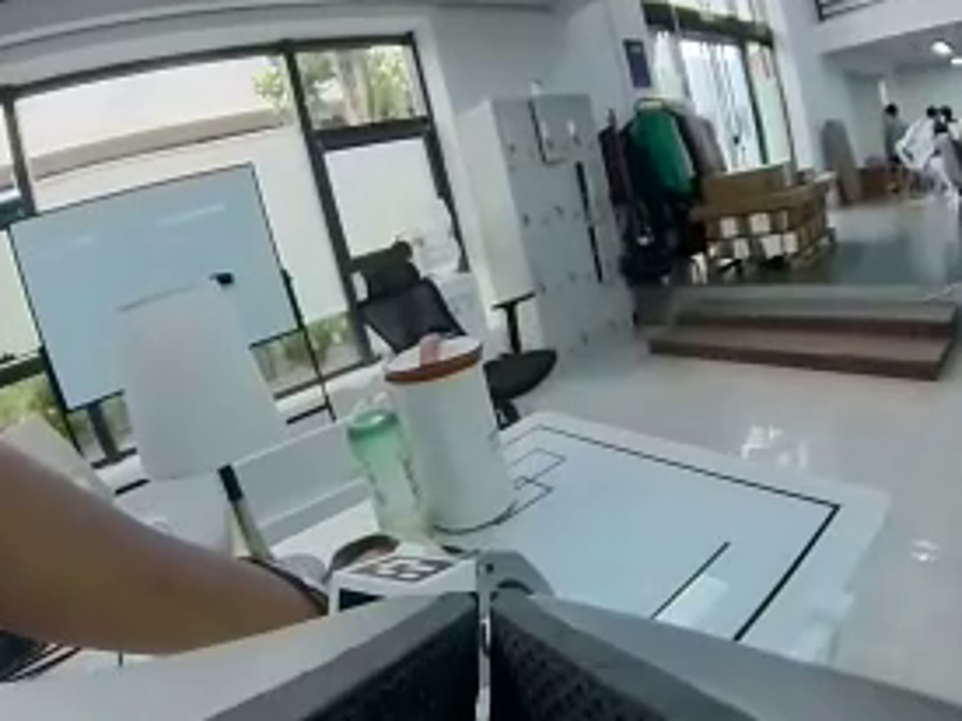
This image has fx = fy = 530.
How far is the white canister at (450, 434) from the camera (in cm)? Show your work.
True size ≈ 10.2 cm
Edge pixels: (411, 444), (493, 425)
Size in the image = sqrt((493 - 411)^2 + (444 - 425)^2) = 84 px
Depth = focal length * true size / size in the image = 530 * 10.2 / 84 = 64.4 cm
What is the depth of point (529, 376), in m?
2.284
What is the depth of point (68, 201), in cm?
248.5
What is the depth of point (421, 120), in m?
3.653
